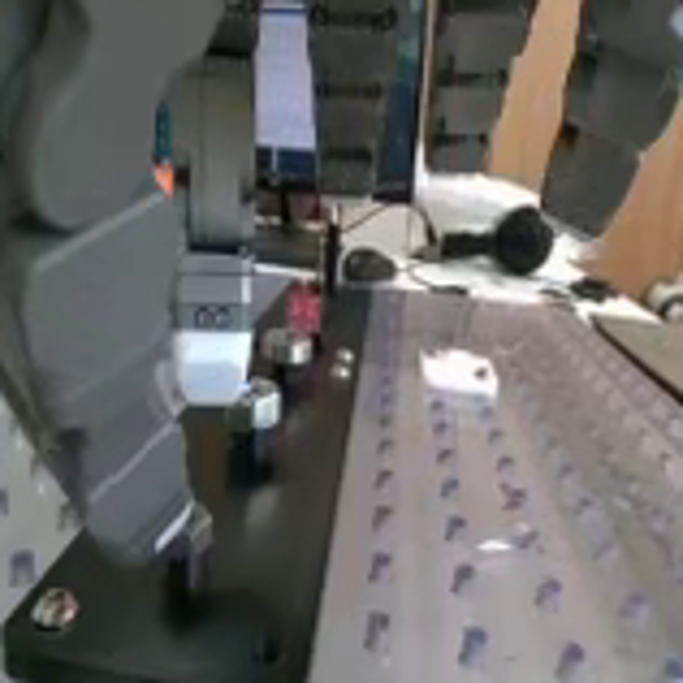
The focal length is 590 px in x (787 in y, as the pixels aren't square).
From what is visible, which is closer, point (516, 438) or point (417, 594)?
point (417, 594)

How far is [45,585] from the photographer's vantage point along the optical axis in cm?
13.5

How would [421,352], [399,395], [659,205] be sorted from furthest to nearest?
[659,205], [421,352], [399,395]

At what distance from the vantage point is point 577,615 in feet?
0.52

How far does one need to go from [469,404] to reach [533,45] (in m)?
2.48

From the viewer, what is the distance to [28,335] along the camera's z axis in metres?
0.07

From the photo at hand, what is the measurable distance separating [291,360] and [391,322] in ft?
0.56

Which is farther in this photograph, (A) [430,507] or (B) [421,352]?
(B) [421,352]

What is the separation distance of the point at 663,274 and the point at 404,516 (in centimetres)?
284.4

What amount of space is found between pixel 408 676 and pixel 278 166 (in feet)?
3.66

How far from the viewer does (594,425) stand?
284mm

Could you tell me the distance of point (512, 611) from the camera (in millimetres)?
159

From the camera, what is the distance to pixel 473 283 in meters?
1.02

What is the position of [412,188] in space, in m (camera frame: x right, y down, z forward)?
(0.135, -0.219, 1.144)

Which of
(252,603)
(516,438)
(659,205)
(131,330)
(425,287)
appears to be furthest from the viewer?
(659,205)

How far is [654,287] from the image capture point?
256.8 centimetres

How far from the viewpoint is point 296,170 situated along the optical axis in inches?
46.74

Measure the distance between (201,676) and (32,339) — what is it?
0.07 m

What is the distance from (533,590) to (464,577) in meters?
0.02

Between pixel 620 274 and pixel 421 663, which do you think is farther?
pixel 620 274

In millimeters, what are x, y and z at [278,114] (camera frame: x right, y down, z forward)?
(-125, -339, 1190)

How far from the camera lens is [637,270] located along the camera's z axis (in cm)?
263.2

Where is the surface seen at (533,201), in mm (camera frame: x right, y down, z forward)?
(383, -210, 1201)
